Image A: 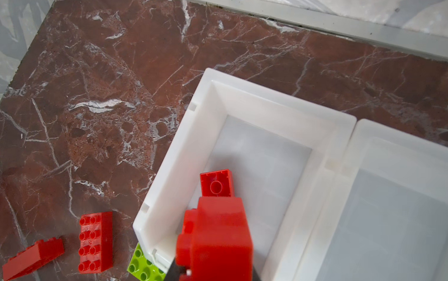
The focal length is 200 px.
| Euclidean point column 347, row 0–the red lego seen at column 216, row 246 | 11.7 inches. |
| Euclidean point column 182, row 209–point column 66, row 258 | 7.4 inches. |
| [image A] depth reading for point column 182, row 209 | 8.5 inches. |
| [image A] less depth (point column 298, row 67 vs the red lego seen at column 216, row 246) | The red lego seen at column 216, row 246. |
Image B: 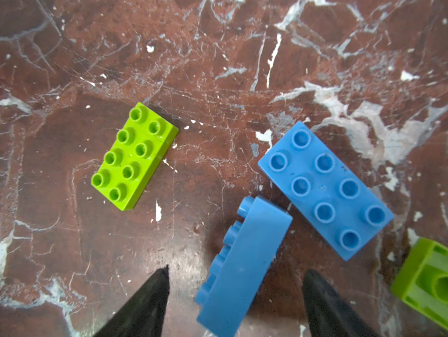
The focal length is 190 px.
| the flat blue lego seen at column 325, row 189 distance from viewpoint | 3.7 inches. |
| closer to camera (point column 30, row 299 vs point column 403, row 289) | Point column 403, row 289. |
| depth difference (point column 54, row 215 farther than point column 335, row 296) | 3.3 inches. |
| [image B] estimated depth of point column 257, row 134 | 4.9 inches. |
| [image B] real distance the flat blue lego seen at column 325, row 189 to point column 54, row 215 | 7.6 inches. |
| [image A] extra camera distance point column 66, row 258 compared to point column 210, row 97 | 2.9 inches. |
